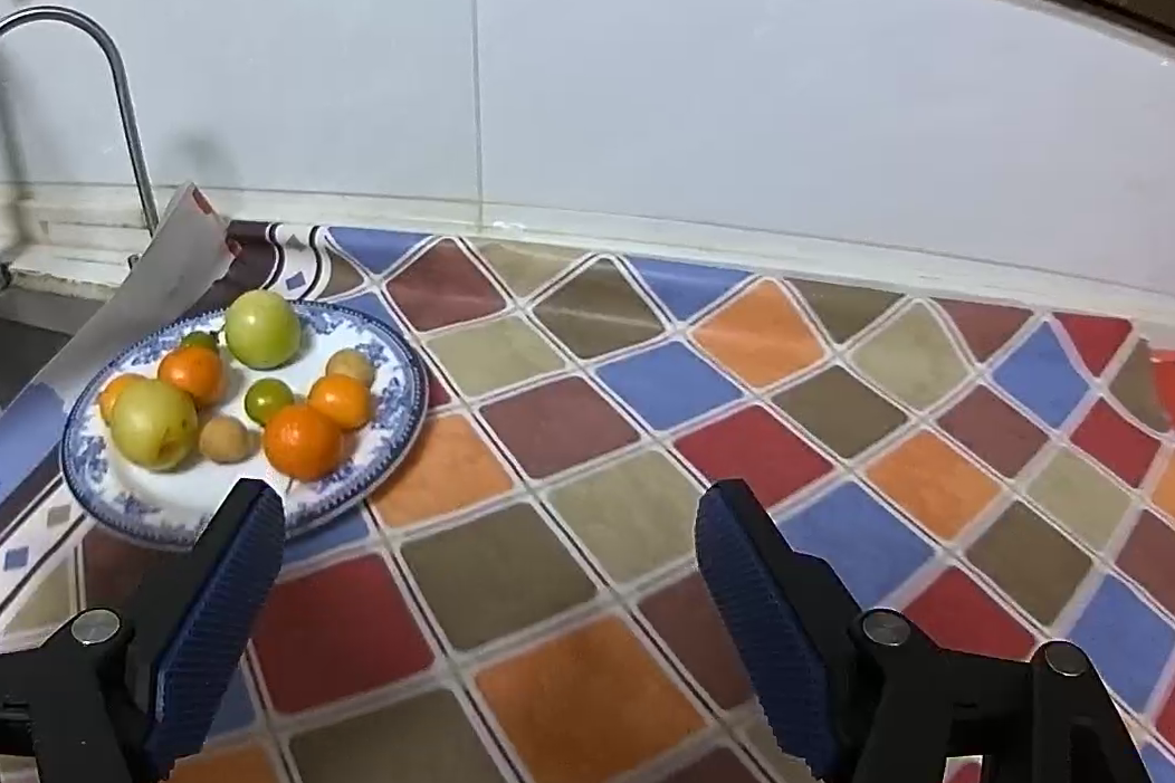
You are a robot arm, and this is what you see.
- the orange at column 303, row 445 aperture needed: 1.5 inches
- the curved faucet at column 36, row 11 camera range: 13.5 inches
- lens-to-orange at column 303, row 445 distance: 12.7 inches
